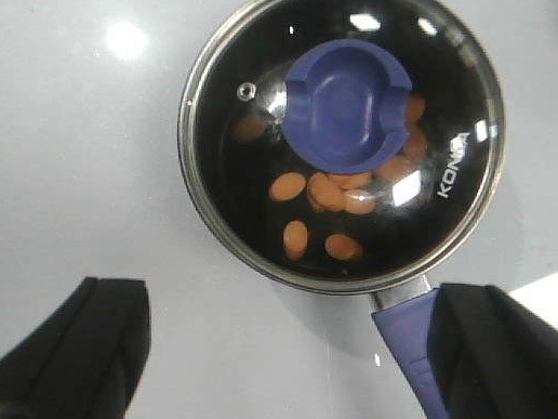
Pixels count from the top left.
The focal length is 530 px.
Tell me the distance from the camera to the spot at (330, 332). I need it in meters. 0.360 m
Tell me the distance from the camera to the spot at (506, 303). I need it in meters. 0.098 m
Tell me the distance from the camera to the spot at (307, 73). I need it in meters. 0.234 m
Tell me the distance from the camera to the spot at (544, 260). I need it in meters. 0.356 m
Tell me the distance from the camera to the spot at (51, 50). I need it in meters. 0.387 m
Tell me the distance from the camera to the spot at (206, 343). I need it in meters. 0.363 m
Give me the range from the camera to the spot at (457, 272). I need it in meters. 0.358 m
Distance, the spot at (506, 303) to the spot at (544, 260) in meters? 0.292 m
